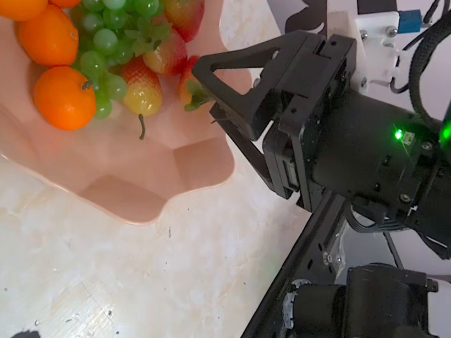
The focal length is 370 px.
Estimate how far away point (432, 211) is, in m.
0.181
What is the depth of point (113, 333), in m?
0.283
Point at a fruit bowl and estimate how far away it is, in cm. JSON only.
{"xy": [126, 173], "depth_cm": 28.3}
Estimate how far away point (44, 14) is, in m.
0.250
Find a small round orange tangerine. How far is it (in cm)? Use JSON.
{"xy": [49, 38], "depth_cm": 25.3}
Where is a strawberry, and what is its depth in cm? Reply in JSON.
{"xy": [144, 98], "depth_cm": 30.3}
